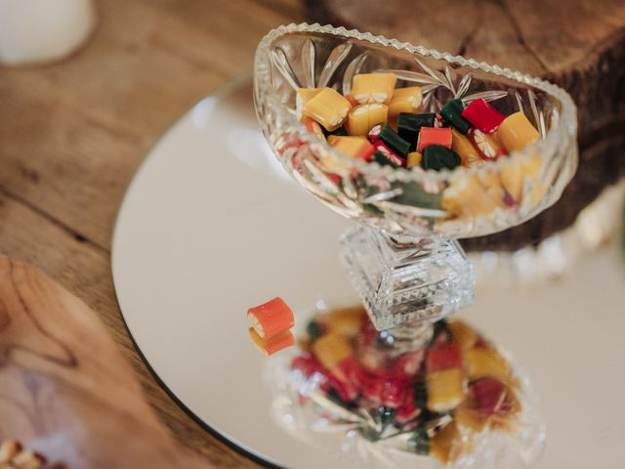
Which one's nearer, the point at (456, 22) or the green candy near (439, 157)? The green candy near (439, 157), by the look of it.
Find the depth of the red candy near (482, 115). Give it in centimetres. About 44.9 centimeters.
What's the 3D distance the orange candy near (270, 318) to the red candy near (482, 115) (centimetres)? Just about 11.1 centimeters.
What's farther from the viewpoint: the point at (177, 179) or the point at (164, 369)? The point at (177, 179) is more distant.
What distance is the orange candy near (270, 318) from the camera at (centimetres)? Looks like 46.4 centimeters.
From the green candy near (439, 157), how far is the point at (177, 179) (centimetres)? I'd say 14.6 centimeters.
